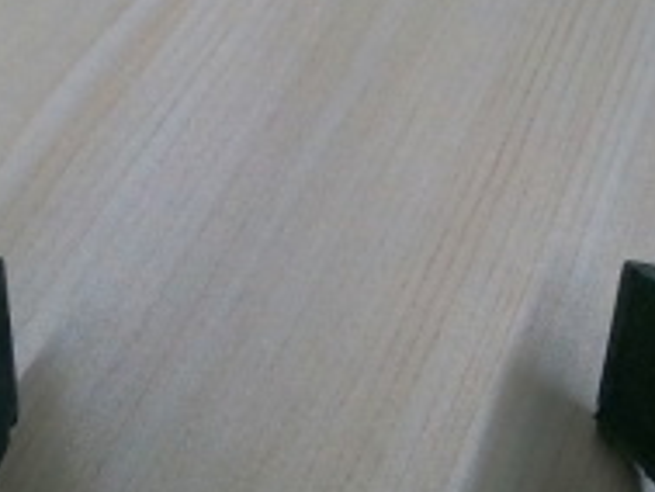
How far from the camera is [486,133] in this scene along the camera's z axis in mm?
129

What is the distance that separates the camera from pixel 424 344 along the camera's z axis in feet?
0.36

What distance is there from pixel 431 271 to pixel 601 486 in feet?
0.12

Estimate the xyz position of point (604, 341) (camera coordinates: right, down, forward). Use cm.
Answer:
(3.9, 1.4, 11.2)

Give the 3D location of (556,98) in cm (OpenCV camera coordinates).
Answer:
(3.9, -2.5, 13.4)

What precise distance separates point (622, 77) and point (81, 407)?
4.19 inches

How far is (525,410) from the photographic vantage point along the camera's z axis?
106 mm

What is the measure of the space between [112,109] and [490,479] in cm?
8.2

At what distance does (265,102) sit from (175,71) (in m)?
0.02

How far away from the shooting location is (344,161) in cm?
12.3

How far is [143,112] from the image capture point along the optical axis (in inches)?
4.86

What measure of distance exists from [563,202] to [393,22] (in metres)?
0.04

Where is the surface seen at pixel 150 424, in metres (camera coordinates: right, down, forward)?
(-0.024, 0.024, 0.098)

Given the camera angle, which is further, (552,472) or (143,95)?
(143,95)

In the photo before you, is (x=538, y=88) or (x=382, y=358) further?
(x=538, y=88)

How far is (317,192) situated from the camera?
0.392 ft

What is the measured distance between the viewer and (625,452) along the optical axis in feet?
0.34

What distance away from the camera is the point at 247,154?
0.12 metres

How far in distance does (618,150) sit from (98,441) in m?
0.09

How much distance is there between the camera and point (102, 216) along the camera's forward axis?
0.11m
